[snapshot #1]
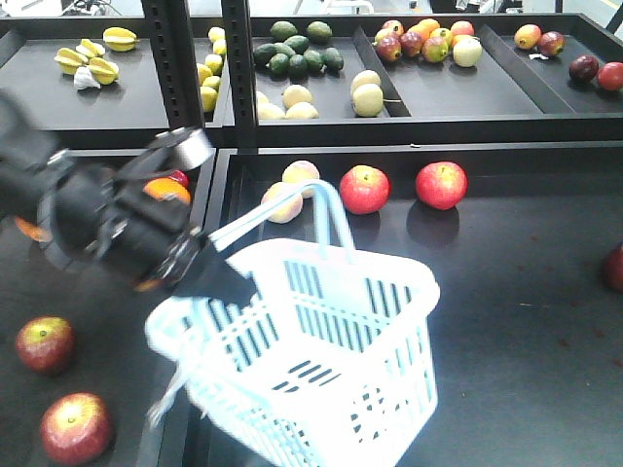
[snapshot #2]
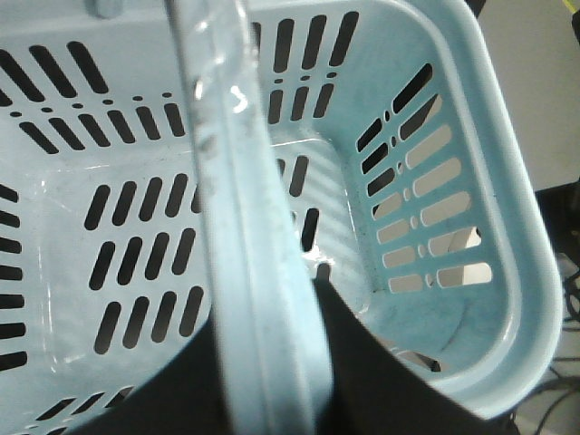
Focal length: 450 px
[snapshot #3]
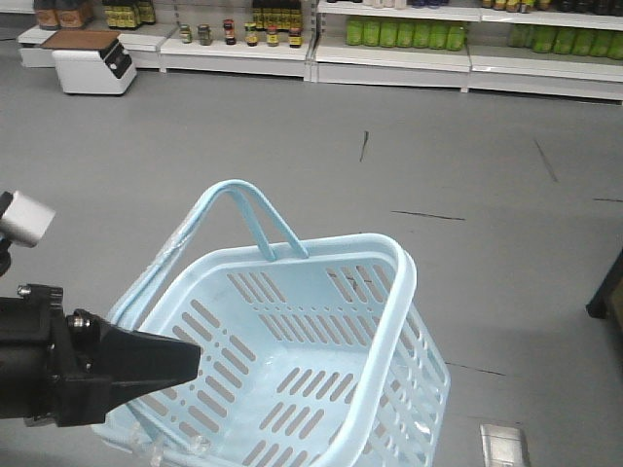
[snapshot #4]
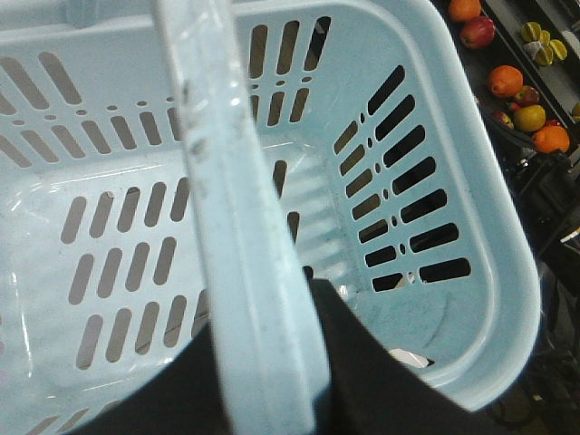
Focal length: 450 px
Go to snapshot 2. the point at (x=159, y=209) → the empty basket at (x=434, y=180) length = 192 millimeters
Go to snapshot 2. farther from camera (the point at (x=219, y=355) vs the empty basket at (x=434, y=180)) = the empty basket at (x=434, y=180)
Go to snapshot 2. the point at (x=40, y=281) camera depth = 306 millimeters
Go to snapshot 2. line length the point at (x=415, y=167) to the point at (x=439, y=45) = 69 millimeters
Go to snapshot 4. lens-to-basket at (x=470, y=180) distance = 202 millimeters
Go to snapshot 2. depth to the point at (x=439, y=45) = 219 millimeters
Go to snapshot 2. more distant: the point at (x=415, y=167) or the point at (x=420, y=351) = the point at (x=415, y=167)
